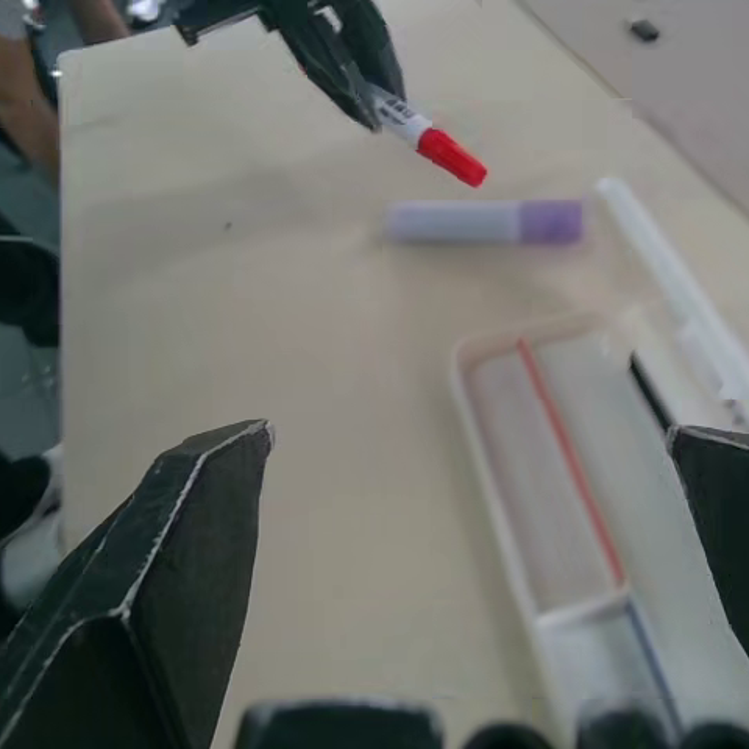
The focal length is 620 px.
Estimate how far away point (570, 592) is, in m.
0.239
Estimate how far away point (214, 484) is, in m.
0.077
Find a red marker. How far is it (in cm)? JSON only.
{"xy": [398, 117], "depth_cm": 26.6}
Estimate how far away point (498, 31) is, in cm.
51.3
